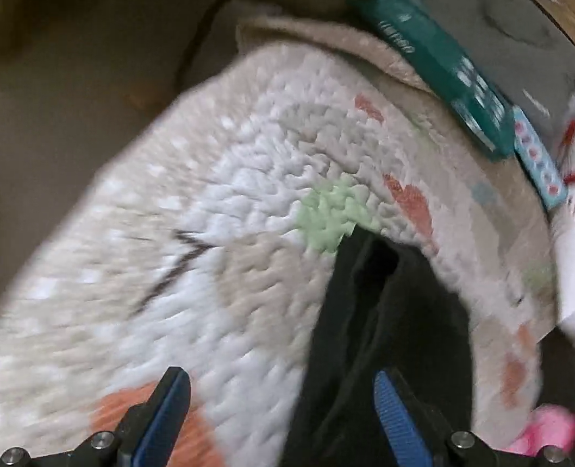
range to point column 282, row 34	35.8 centimetres.
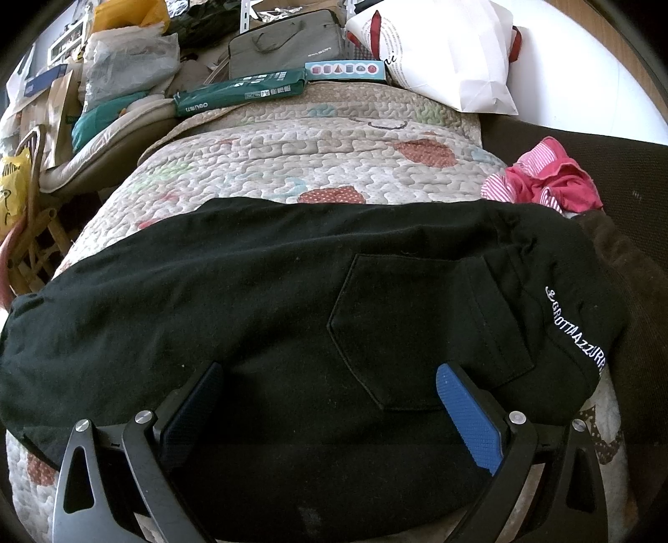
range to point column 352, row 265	13.1 centimetres.
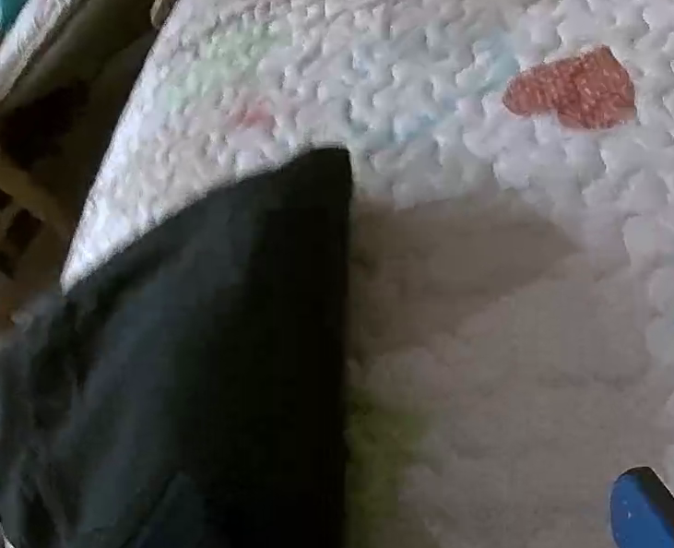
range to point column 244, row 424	16.5 centimetres.
